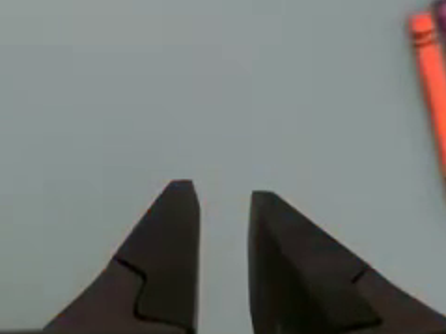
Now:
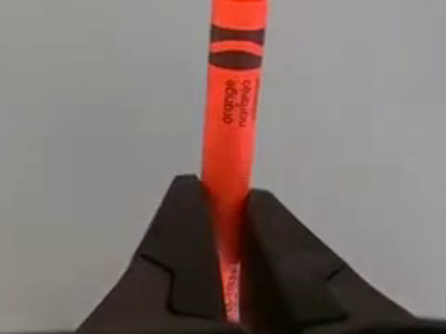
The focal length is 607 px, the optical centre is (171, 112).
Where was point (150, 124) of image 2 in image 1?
out of view
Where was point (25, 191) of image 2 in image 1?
out of view
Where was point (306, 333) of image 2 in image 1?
on the gripper
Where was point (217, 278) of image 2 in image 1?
on the gripper
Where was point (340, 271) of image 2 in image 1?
on the gripper
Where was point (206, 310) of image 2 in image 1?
on the gripper
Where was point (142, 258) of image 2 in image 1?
on the gripper
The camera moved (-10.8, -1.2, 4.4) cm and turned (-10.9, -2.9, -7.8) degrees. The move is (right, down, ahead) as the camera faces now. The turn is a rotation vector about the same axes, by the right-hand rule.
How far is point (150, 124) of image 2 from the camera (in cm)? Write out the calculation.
Match in image 1: out of view, so can't triangulate
Depth ≈ 19.8 cm
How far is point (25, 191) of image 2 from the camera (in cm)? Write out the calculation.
Match in image 1: out of view, so can't triangulate
Depth ≈ 20.2 cm
